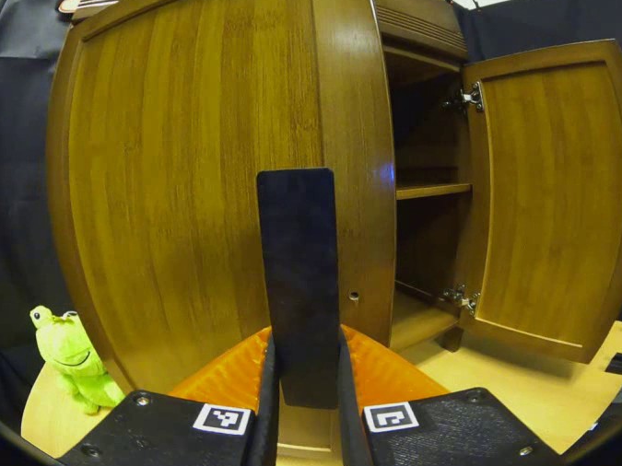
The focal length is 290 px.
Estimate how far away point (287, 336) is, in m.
0.11
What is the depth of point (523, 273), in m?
0.32
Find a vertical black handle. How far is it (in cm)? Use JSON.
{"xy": [299, 284], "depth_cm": 10.9}
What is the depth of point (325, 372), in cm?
11.0
